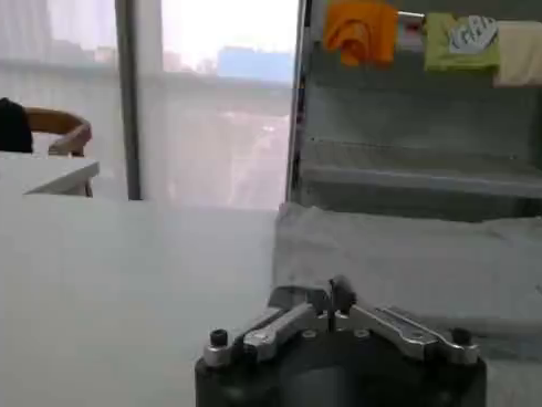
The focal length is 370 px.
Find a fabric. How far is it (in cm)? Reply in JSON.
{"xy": [361, 24], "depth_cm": 88.9}
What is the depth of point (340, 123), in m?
1.35
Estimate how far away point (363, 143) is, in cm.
137.1
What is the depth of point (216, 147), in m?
1.59
